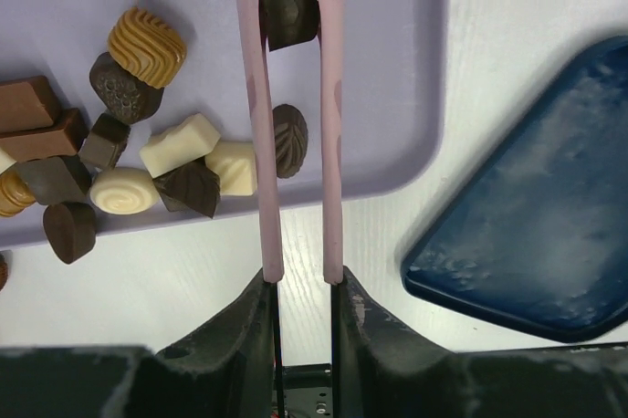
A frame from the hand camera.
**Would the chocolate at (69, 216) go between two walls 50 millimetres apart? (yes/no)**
yes

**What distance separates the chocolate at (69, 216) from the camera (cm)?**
I'd say 20.9 centimetres.

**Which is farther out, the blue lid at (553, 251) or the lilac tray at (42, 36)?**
The blue lid.

